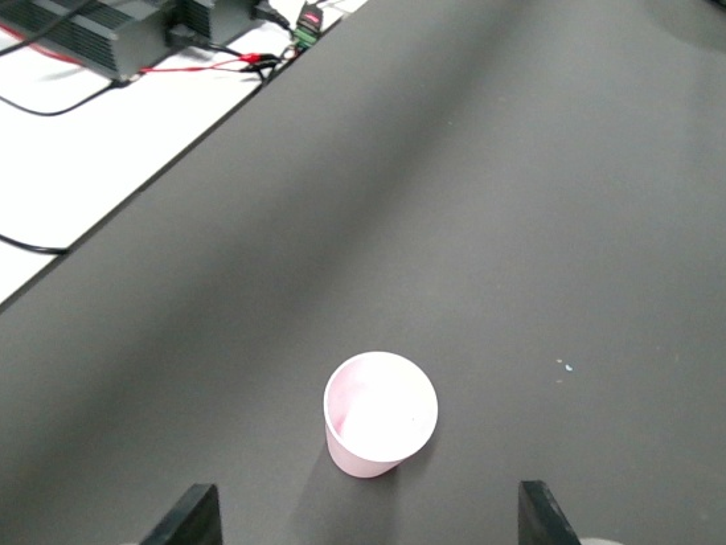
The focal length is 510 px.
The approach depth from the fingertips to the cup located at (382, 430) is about 24.0 centimetres.
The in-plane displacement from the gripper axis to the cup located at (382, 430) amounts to 0.7 centimetres to the left and 4.4 centimetres down.
